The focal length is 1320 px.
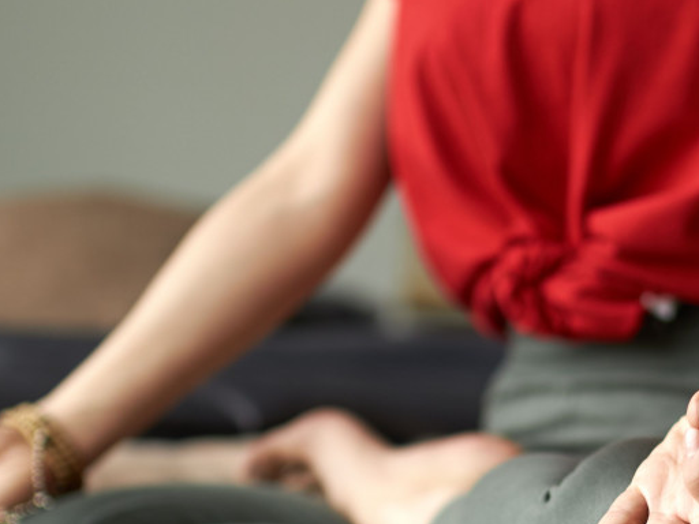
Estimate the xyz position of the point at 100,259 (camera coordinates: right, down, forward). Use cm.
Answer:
(-43, 0, 235)

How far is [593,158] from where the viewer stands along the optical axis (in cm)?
86

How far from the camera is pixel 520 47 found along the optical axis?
2.93 feet

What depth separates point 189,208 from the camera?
103 inches

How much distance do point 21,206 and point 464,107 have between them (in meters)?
1.66

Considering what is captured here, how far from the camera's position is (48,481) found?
0.90m

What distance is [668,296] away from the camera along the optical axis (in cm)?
82

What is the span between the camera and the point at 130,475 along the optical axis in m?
1.10

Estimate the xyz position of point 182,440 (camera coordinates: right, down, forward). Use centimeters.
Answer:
(-16, 18, 131)

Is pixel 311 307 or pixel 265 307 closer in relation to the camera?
pixel 265 307

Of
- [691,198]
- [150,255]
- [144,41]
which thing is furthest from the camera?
[144,41]

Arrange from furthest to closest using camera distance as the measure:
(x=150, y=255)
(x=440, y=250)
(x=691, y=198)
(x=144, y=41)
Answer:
1. (x=144, y=41)
2. (x=150, y=255)
3. (x=440, y=250)
4. (x=691, y=198)

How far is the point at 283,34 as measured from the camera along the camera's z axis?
3482 millimetres

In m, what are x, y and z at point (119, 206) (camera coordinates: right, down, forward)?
(-0.42, -0.10, 2.48)

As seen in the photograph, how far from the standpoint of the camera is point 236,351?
997mm

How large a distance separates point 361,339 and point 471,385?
315 mm

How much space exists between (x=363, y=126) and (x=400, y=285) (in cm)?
238

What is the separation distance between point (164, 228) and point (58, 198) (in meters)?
0.21

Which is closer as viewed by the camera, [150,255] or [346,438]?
[346,438]

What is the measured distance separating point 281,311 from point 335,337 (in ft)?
2.60

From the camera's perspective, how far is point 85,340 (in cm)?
152

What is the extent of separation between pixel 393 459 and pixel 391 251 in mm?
2558

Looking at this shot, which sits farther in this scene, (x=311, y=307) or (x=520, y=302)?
(x=311, y=307)
